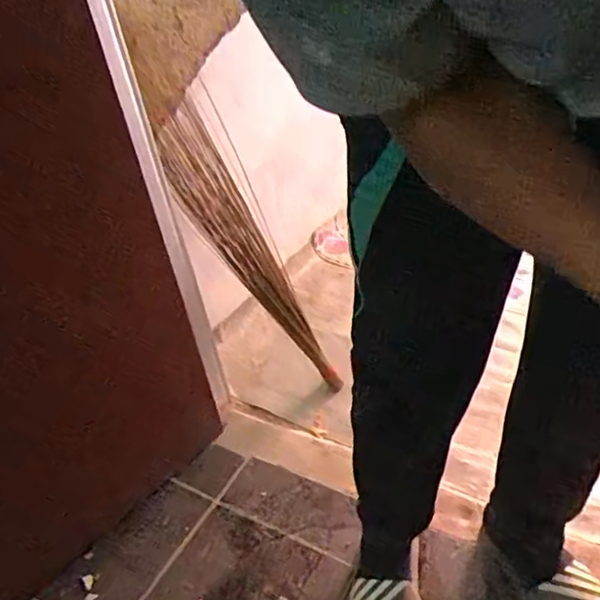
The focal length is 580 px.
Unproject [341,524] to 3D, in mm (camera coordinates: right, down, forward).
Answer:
(78, 422, 1088)

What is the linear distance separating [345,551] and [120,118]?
837mm

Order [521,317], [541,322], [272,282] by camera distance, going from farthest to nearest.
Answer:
[272,282] > [521,317] > [541,322]

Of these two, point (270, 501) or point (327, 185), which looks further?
point (327, 185)

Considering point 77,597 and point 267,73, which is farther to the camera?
point 267,73

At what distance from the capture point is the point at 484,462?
1.16 meters

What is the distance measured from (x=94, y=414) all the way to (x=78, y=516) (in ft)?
0.65

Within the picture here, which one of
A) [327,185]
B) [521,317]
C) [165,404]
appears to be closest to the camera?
[521,317]

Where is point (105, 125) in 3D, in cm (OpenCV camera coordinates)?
(-28.5, -25.6, 85.0)

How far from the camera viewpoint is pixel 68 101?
749 millimetres

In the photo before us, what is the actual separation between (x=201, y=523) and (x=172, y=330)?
0.39 metres

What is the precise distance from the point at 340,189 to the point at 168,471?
119.4cm

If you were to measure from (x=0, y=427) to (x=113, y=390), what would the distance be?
255 millimetres

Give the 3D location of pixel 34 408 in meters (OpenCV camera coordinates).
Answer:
(-0.337, 0.137, 0.734)

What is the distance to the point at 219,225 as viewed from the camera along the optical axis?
1291mm

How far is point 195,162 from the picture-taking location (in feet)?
4.03

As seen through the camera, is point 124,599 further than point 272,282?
No

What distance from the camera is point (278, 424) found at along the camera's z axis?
1.34m

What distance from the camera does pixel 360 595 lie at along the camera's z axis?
36.14 inches

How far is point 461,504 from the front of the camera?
1082mm

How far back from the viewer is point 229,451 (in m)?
1.34

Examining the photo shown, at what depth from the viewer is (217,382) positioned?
1321 millimetres

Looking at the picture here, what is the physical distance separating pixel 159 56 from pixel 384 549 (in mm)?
1030
